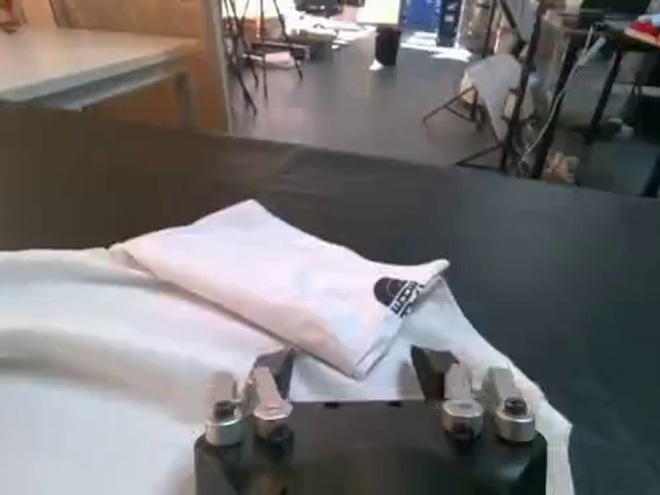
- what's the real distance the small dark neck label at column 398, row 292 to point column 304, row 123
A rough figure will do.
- About 10 feet.
